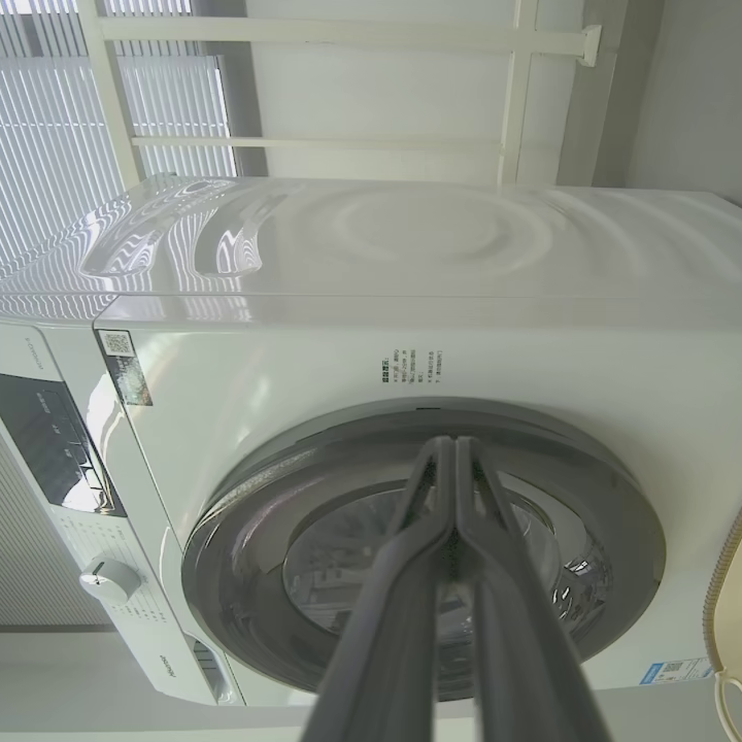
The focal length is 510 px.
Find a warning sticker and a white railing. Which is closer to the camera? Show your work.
Warning sticker: at (113, 338), depth ≈ 35.2 cm
White railing: at (516, 39), depth ≈ 92.8 cm
Depths: 35.2 < 92.8
Answer: warning sticker
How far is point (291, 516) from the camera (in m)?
0.433
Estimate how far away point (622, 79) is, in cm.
91.3
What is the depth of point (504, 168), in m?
1.037
